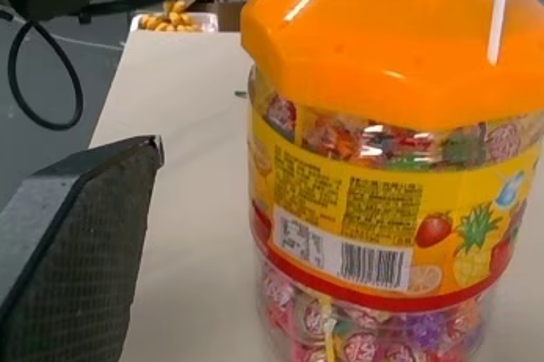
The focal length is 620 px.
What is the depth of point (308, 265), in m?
0.253
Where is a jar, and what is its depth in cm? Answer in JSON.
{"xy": [397, 166], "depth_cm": 22.0}
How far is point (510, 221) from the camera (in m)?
0.256
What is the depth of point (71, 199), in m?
0.070
